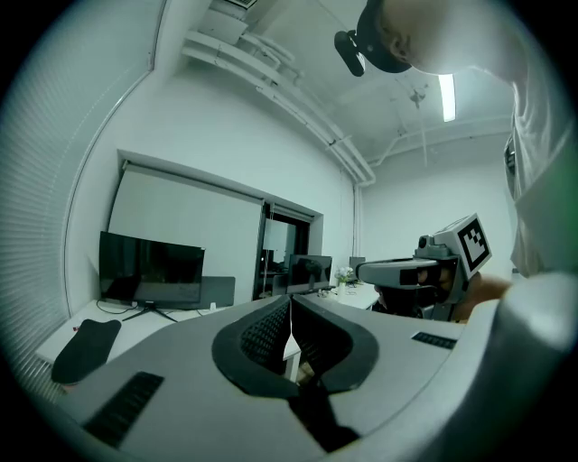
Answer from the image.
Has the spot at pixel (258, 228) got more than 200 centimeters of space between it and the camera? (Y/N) N
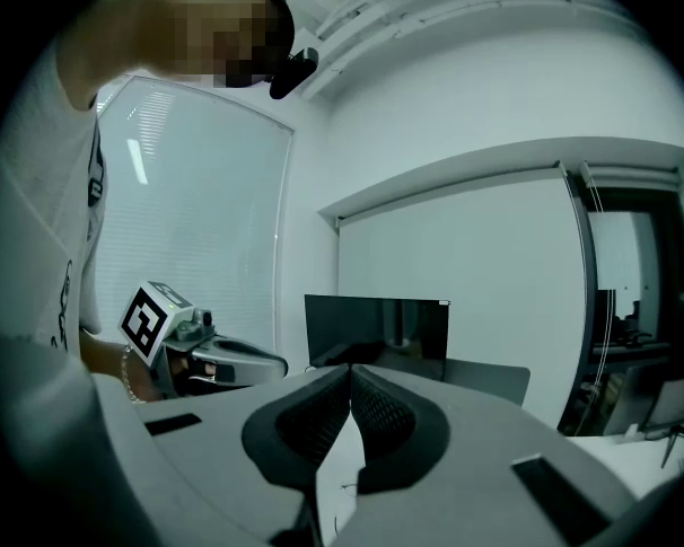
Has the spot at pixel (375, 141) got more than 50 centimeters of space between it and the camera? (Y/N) Y
